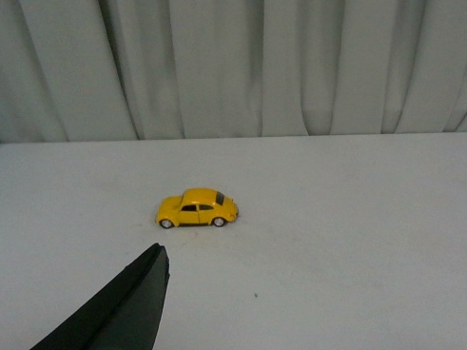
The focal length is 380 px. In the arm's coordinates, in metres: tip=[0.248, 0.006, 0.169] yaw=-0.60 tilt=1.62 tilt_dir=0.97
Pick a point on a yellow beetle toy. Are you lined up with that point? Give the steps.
Yellow beetle toy: pixel (198, 208)
Where the gripper would land, going straight down: below the image
Error right in the image: about -0.105 m
Error up in the image: about 0.313 m
Image right, in the arm's axes = (cos(yaw), sin(yaw)) = (cos(-0.60), sin(-0.60)) = (0.825, -0.565)
Image up, in the arm's axes = (-sin(yaw), cos(yaw)) = (0.565, 0.825)
Move = error right * image right + error up * image up = -0.105 * (0.825, -0.565) + 0.313 * (0.565, 0.825) = (0.090, 0.318) m
Target = tip + move = (0.248, 0.006) + (0.090, 0.318) = (0.338, 0.324) m
Distance to move = sqrt(0.090^2 + 0.318^2) = 0.330 m
Lined up (within 0.02 m)? 0.330 >= 0.02, so no
